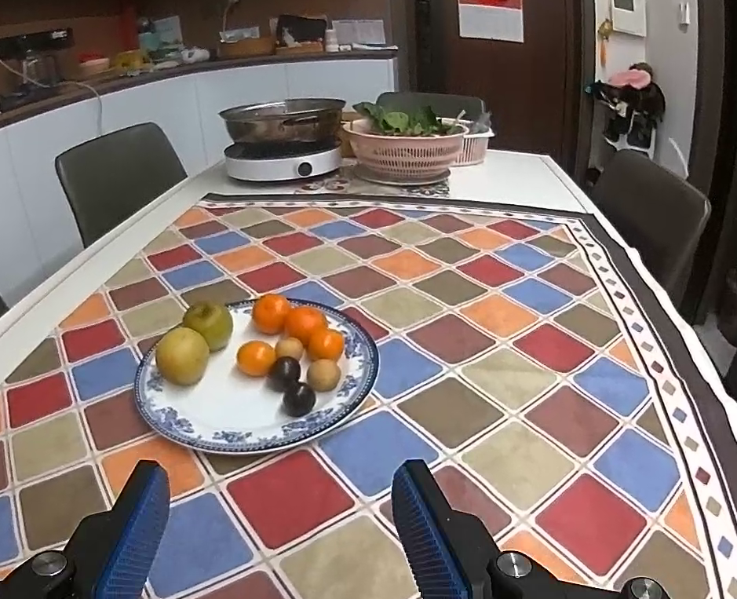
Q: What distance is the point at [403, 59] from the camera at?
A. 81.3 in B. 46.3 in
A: A.
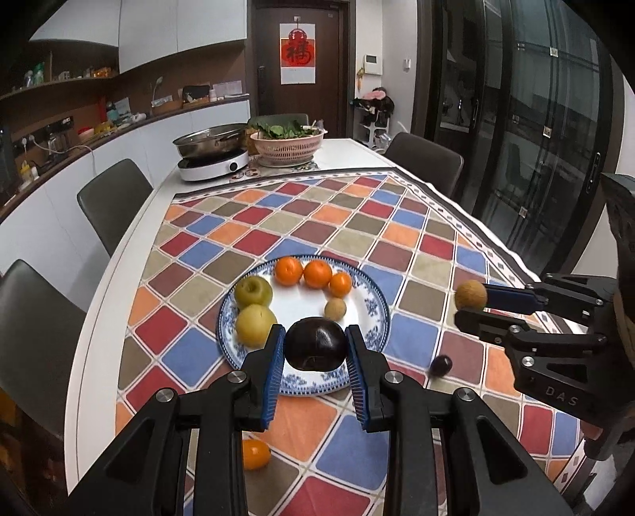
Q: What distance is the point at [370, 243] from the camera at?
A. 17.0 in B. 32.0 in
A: A.
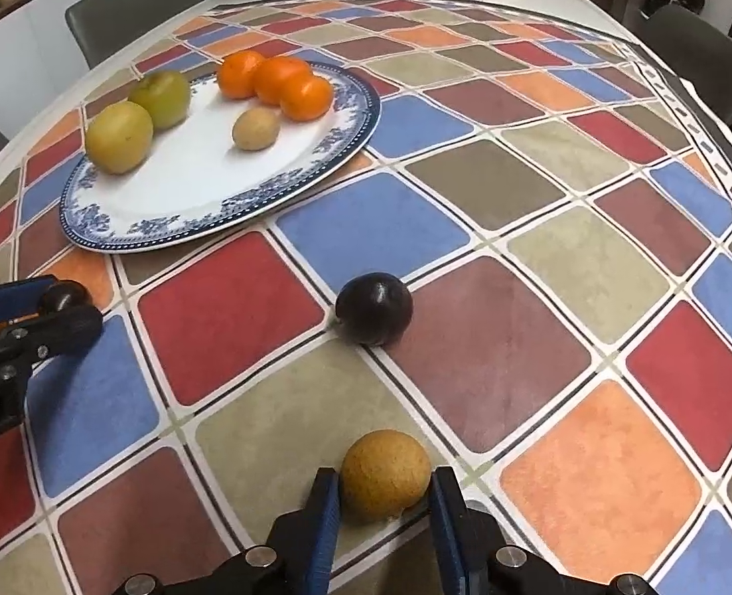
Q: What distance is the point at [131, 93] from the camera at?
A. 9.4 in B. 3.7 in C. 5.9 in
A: A.
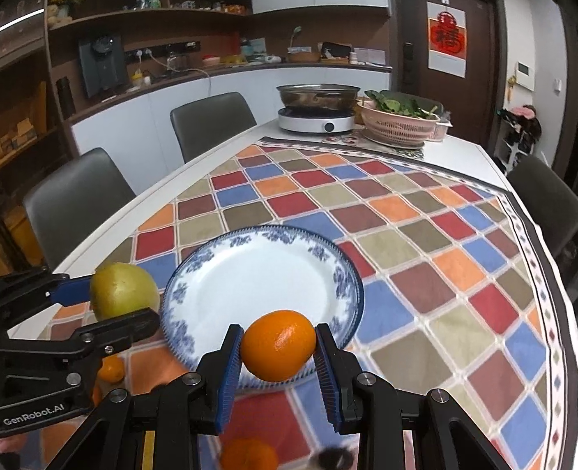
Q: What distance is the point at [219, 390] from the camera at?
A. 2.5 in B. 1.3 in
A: A.
